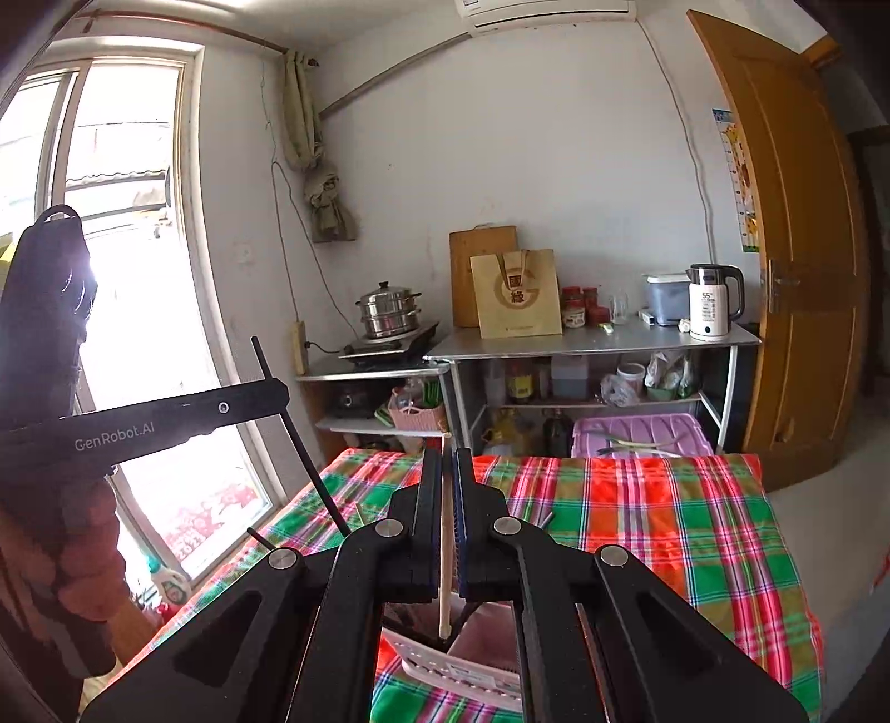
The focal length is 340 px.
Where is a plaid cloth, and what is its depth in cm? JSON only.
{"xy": [696, 518], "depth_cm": 32.9}
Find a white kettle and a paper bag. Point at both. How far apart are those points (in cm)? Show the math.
White kettle: at (712, 317), depth ~ 81.2 cm
Paper bag: at (517, 292), depth ~ 120.4 cm
Offset across the image ~ 58.0 cm
Depth offset = 120.4 - 81.2 = 39.2 cm
Total distance = sqrt(offset across the image**2 + depth offset**2) = sqrt(58.0**2 + 39.2**2) = 70.0 cm
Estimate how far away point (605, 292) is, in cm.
131.9
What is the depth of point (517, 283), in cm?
119.1
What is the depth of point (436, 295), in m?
1.60
